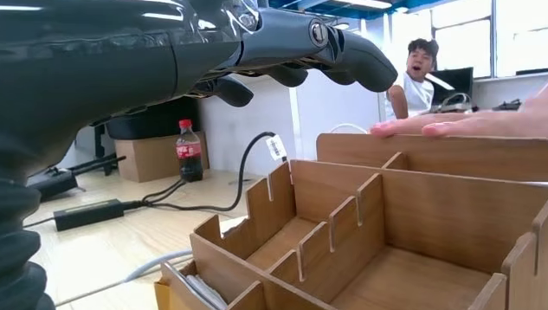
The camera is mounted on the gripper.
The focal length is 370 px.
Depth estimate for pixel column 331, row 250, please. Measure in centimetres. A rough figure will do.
Depth: 20 centimetres.
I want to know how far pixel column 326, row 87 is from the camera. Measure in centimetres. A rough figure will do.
Around 52 centimetres.
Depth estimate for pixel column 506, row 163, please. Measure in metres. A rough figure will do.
Pixel column 506, row 163 sits about 0.19 metres away.
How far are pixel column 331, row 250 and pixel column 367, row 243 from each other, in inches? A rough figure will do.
~1 inch
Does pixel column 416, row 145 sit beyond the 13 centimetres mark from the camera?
yes
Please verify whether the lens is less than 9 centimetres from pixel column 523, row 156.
no
